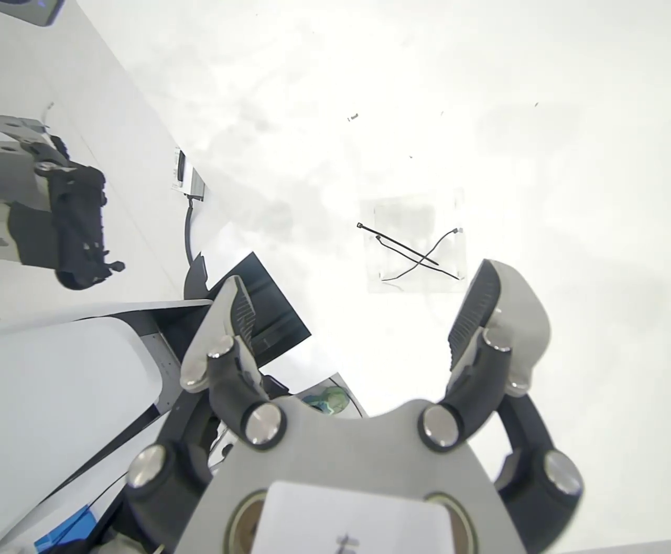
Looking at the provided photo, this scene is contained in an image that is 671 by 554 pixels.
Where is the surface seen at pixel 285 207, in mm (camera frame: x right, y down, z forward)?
(-89, -66, 297)

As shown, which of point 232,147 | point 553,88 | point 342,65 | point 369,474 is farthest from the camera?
point 232,147

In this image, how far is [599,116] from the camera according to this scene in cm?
19.2

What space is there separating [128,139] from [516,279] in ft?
6.232

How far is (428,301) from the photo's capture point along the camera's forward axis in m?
0.261

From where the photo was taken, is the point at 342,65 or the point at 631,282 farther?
the point at 342,65

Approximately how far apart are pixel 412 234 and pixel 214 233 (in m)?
1.224

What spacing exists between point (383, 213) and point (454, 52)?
15.8cm

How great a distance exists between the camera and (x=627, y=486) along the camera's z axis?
0.738ft

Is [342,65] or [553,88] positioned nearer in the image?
[553,88]

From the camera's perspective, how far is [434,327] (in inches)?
10.37

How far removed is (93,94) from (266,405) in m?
2.179

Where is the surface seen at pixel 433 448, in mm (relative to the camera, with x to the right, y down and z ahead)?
(18, 44, 54)

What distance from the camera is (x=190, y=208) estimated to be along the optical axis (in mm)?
1206

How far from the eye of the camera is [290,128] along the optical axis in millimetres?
277

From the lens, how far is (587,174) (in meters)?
0.200

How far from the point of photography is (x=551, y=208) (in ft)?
0.694

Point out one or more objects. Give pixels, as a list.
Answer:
- clear plastic sheet [398, 209]
